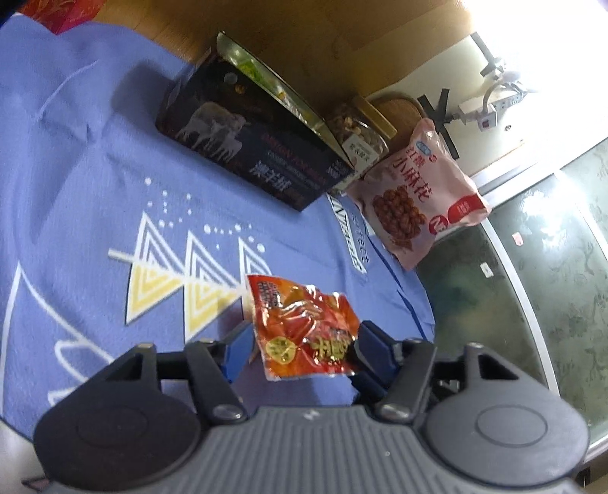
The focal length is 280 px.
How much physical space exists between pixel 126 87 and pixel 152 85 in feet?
0.127

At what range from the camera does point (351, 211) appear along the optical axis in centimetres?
47.5

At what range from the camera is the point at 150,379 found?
6.9 centimetres

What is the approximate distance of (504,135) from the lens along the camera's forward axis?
0.548 meters

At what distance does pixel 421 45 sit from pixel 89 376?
0.532 meters

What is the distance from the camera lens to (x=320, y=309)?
0.580 ft

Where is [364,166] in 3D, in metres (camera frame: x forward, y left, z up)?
(0.426, -0.083, 0.150)

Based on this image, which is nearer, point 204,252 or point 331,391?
point 204,252

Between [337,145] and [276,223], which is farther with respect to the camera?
[337,145]

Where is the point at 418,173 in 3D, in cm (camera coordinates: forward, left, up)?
(48.3, -19.8, 16.2)

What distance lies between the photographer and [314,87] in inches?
15.20

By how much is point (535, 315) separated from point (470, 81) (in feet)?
1.751

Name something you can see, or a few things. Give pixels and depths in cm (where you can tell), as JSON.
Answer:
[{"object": "blue cloth", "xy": [95, 190], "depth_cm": 12.4}, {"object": "black open-topped box", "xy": [257, 151], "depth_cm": 24.8}, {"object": "dark glass tabletop", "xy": [512, 304]}, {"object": "nut jar", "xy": [357, 133], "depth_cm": 38.2}, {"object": "red foil snack packet", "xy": [304, 326], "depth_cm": 16.1}, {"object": "pink snack bag", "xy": [414, 190], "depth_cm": 49.1}]

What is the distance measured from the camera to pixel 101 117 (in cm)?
14.0

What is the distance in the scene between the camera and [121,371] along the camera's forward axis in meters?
0.071

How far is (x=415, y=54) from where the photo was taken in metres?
0.341

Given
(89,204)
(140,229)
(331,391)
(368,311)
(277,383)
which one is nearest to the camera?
(89,204)

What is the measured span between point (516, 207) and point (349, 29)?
58.8 cm
